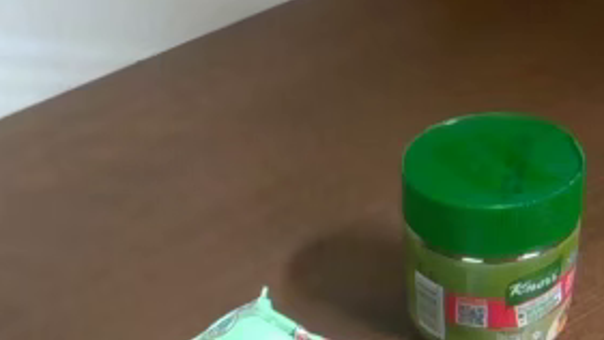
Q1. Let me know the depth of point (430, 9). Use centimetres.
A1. 62.3 cm, roughly.

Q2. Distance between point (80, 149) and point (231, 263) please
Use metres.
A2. 0.197 m or so.

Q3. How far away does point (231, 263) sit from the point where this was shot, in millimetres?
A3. Maybe 380 mm.

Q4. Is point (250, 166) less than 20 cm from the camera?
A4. Nope

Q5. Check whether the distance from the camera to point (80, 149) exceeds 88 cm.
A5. Nope

